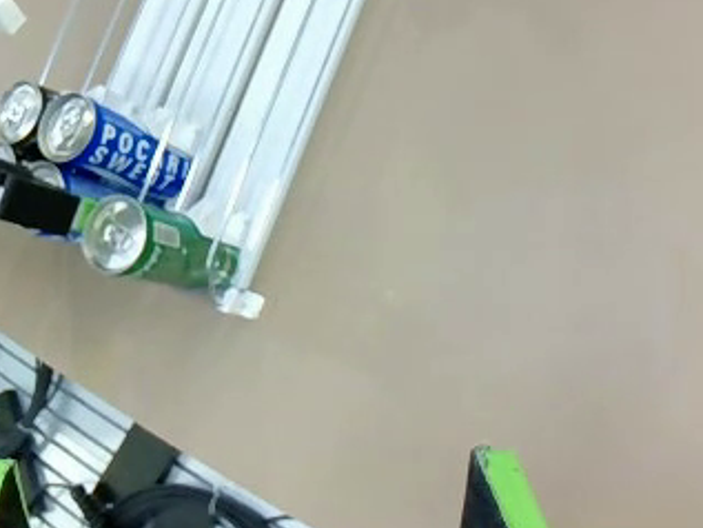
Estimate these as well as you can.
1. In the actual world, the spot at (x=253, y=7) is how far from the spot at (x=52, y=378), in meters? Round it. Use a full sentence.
In the real scene, the spot at (x=253, y=7) and the spot at (x=52, y=378) are separated by 0.47 meters, point to point.
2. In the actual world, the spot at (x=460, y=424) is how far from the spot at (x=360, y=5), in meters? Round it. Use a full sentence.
In the real scene, the spot at (x=460, y=424) and the spot at (x=360, y=5) are separated by 0.33 meters, point to point.
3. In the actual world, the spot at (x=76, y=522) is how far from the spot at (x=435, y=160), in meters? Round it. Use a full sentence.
In the real scene, the spot at (x=76, y=522) and the spot at (x=435, y=160) are separated by 0.57 meters, point to point.
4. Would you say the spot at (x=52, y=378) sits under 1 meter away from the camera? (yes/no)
Yes
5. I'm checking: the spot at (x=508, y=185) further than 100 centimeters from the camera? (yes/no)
No
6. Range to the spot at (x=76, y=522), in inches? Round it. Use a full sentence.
Relative to the camera, the spot at (x=76, y=522) sits at a depth of 33 inches.
